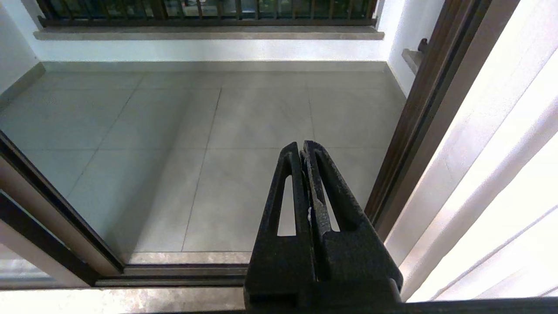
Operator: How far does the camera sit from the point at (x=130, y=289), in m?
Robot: roughly 0.98 m
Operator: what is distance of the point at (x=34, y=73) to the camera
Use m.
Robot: roughly 1.93 m
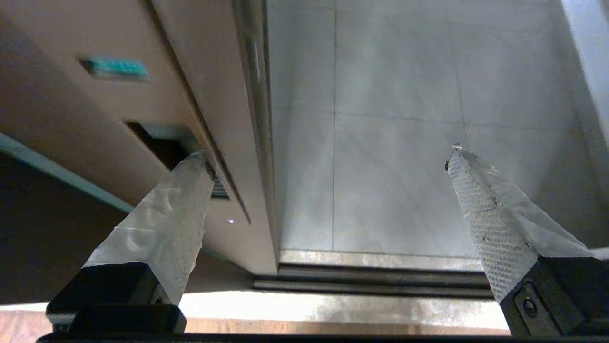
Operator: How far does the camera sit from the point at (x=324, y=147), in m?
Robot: roughly 1.28 m
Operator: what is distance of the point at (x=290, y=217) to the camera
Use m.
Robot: roughly 1.19 m
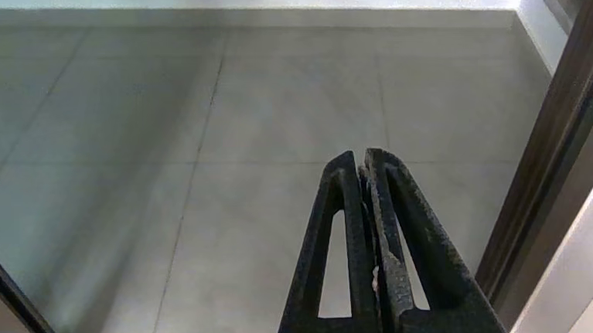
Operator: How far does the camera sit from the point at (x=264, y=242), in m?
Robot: roughly 1.29 m
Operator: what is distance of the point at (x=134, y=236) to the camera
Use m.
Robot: roughly 1.32 m
